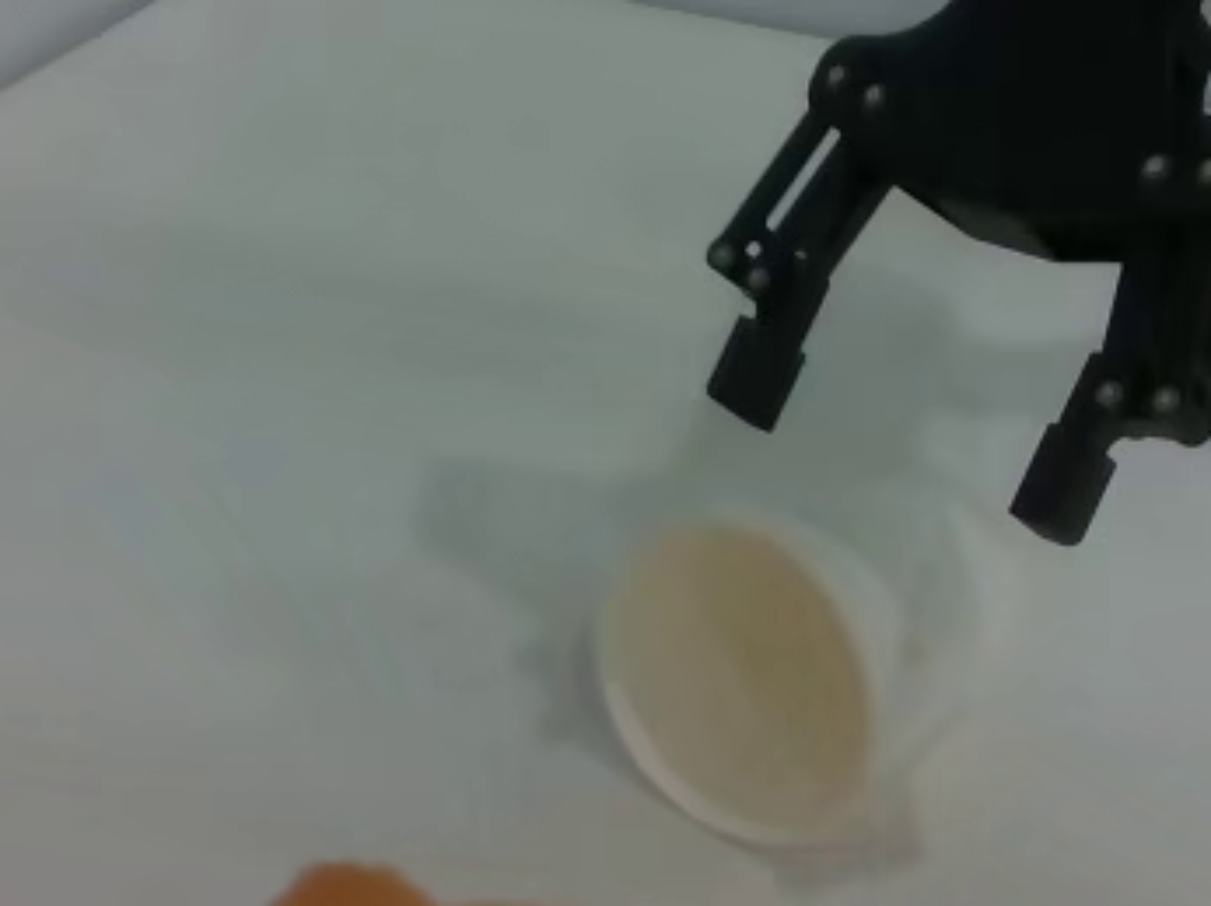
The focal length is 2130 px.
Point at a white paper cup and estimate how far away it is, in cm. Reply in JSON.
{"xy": [778, 683], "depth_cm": 48.4}
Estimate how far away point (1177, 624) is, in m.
0.55
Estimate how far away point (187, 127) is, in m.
0.77
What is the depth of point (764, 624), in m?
0.48
